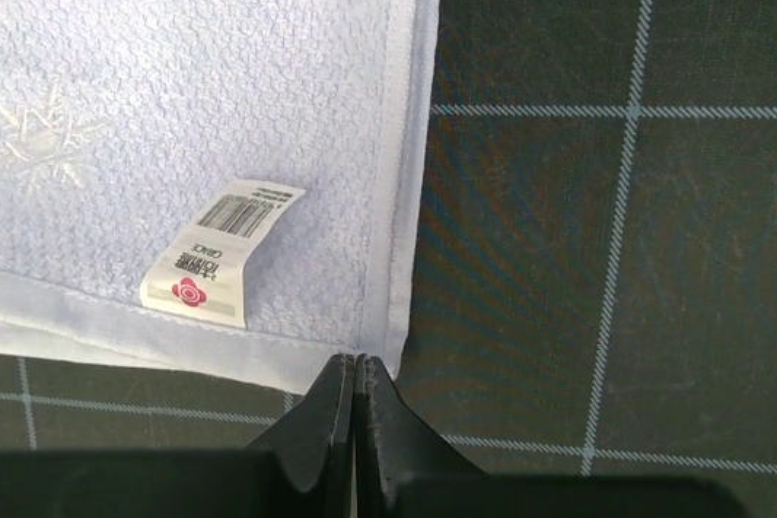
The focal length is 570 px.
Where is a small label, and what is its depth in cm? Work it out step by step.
Position in the image: (220, 248)
Edges: (187, 318), (247, 180)
Size in the image = √((247 − 187)² + (318 − 180)²) = 150 px
Physical size ≈ 4.9 cm
Distance = focal length × physical size / size in the image = 570 × 4.9 / 150 = 18.6 cm
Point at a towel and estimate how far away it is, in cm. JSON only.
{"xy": [115, 132], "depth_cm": 18.4}
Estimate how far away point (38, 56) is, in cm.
18.1
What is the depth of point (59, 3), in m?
0.177
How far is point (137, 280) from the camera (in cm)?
19.2
